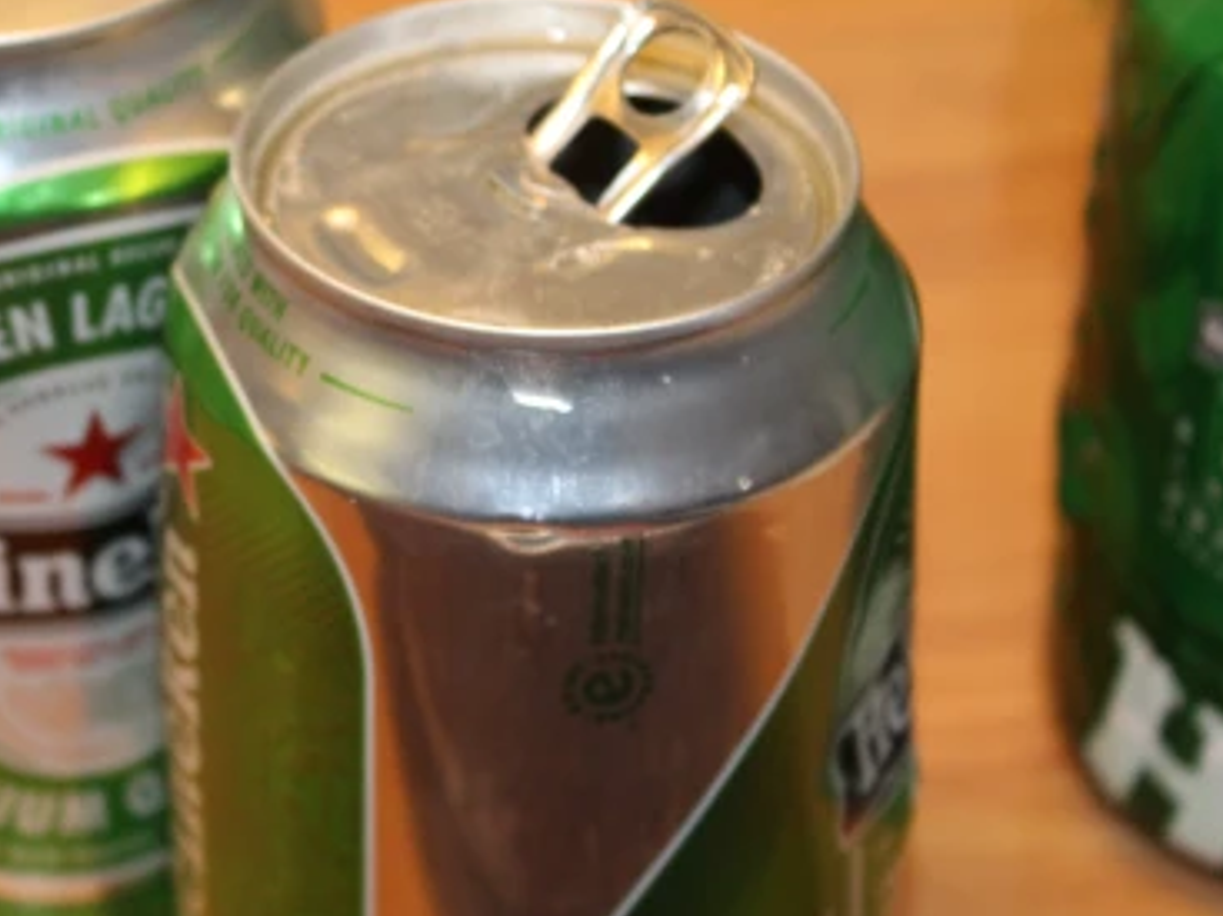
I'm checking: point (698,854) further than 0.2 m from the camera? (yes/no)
Yes.
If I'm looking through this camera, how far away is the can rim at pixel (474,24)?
About 0.507 m.
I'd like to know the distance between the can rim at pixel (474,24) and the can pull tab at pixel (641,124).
About 0.022 m.
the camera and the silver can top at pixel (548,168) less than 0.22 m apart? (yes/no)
No.
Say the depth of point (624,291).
About 0.467 m.
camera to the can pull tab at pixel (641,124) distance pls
About 0.493 m.
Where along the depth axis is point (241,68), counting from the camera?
About 0.501 m.
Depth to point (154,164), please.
About 0.494 m.
